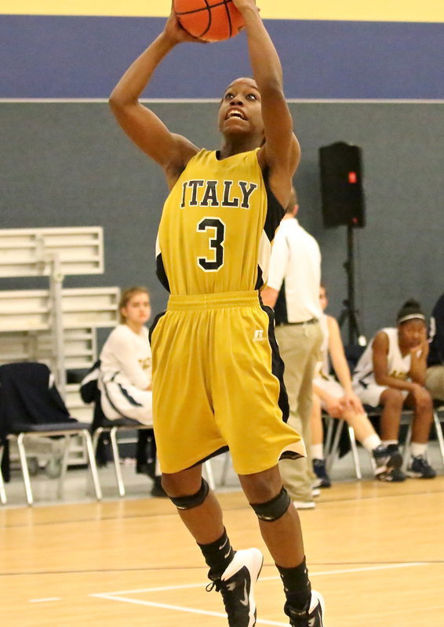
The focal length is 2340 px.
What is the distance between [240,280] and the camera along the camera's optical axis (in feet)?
24.0

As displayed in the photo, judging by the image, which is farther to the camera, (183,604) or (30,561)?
(30,561)

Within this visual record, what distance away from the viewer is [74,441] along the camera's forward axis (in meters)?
18.4

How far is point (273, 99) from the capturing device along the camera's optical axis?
7173 mm

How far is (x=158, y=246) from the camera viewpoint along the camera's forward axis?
7.60 metres

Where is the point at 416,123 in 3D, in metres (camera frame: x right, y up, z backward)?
(1.82, 1.77, -21.79)

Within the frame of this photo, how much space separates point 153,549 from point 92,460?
13.0 feet

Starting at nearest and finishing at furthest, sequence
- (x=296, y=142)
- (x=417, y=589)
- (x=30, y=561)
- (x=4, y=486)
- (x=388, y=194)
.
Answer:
1. (x=296, y=142)
2. (x=417, y=589)
3. (x=30, y=561)
4. (x=4, y=486)
5. (x=388, y=194)

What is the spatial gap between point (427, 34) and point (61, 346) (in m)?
6.17

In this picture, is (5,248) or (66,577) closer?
(66,577)

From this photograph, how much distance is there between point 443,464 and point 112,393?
3.72 m

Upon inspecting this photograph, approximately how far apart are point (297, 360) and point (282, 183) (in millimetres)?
6328

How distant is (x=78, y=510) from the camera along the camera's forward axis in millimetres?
14565

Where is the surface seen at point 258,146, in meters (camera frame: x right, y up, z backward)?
(0.12, 0.56, -7.89)

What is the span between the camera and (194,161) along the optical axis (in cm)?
769

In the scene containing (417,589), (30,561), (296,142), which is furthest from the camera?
(30,561)

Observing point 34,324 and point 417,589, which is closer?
point 417,589

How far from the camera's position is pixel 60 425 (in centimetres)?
1540

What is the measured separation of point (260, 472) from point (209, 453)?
33 centimetres

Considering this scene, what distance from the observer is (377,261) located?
21524 mm

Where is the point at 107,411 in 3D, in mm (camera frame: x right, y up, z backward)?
(-772, -666, -15815)

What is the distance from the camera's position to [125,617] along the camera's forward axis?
846cm

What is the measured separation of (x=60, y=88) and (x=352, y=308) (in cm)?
323
